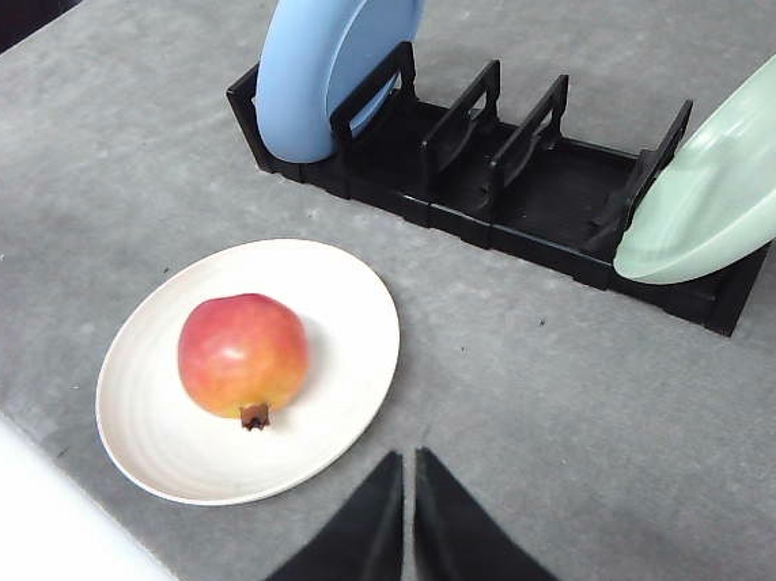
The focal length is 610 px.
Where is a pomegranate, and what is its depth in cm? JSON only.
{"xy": [241, 354], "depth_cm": 34.2}
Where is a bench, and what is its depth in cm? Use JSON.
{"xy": [532, 394], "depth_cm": 38.1}
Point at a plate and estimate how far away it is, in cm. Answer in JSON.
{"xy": [347, 306], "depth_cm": 43.2}
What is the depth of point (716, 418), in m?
0.353
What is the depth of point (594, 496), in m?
0.339
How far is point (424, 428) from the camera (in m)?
0.380
